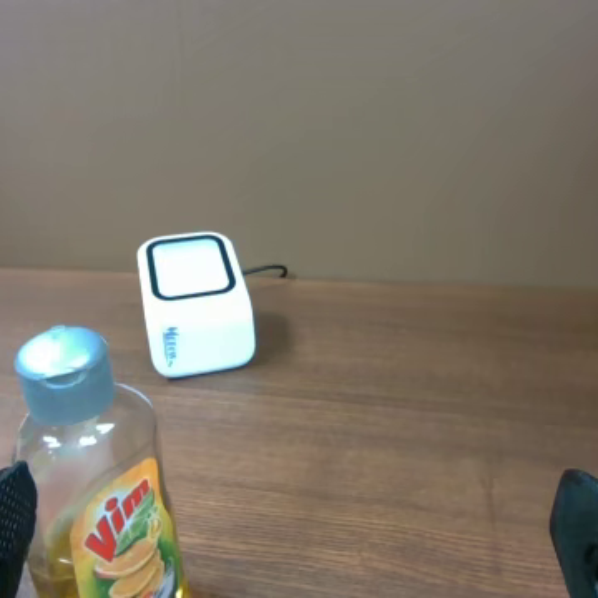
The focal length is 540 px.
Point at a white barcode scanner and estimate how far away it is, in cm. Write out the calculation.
Position in the image: (193, 289)
Endpoints: (145, 310), (248, 295)
Apparent size = √((248 − 145)² + (310 − 295)²) = 104 px
Actual size ≈ 8.7 cm
Depth = focal length × actual size ÷ apparent size = 540 × 8.7 ÷ 104 = 45.2 cm
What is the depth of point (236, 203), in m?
0.62
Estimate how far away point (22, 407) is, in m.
0.43
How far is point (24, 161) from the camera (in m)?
0.64
